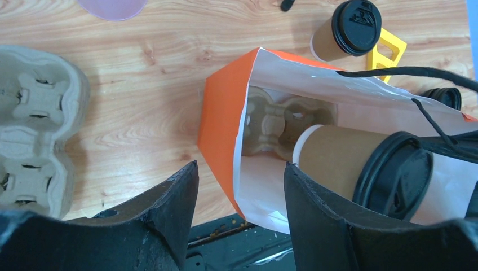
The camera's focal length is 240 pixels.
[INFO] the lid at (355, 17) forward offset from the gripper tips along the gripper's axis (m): 0.309
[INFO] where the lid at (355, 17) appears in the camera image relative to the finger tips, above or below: above
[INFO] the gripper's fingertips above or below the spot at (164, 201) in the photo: above
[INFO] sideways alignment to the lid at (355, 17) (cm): right: 17.8
